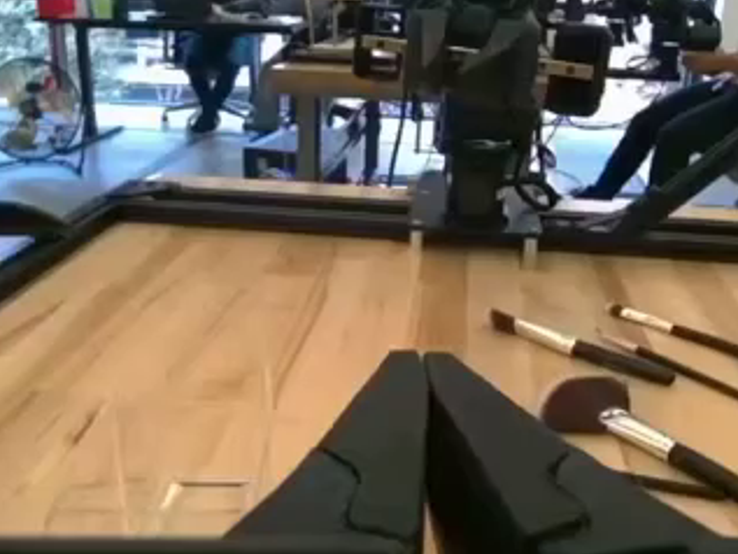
Which one is deeper in the image, the spot at 704,338 or the spot at 531,131?
Answer:
spot at 531,131
Judging from the image, how far is the spot at 122,52 from the spot at 452,261? [centimetres] Number only.
Answer:
414
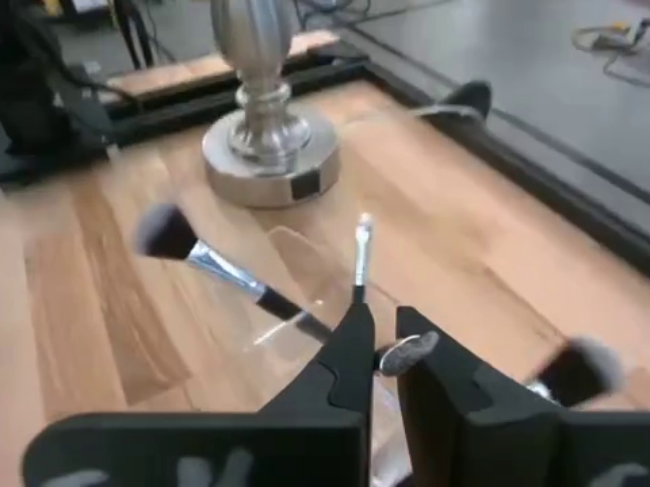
Which one is deeper in the image, the spot at 262,167 or the spot at 540,112?
Answer:
spot at 540,112
Judging from the image, how far is the spot at 582,157 from the spot at 512,390? [centimetres] Number only.
Answer:
215
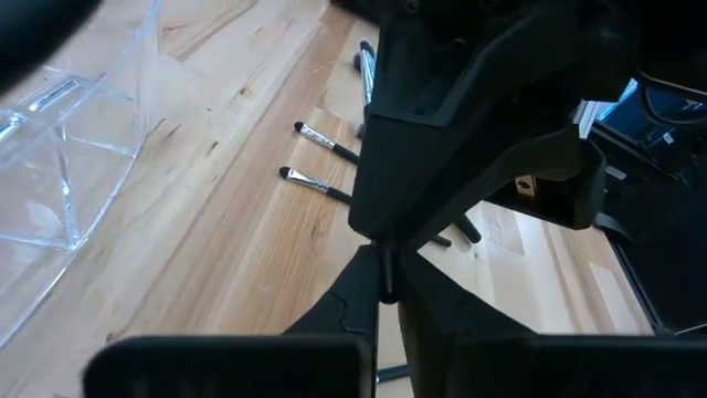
Which one is deeper in the image, the spot at 310,124 or the spot at 435,305?
Answer:
spot at 310,124
Judging from the image, how far is the spot at 466,118 from the spot at 435,305? [centimetres] Number only.
Answer:
6
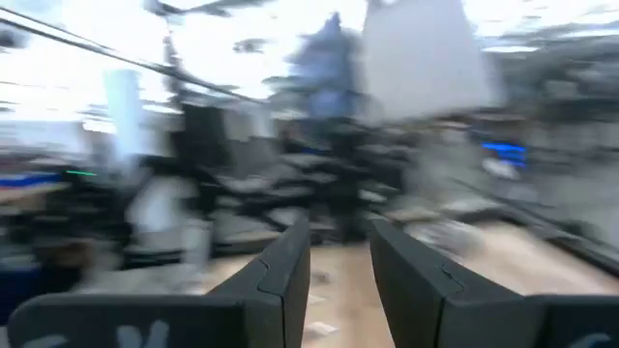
Which one is deeper in the image, the spot at 370,279 or the spot at 532,178?
Answer:
spot at 532,178
Judging from the image, how far is the spot at 21,313 from the spot at 505,146? [centimetres] Number only.
Answer:
402
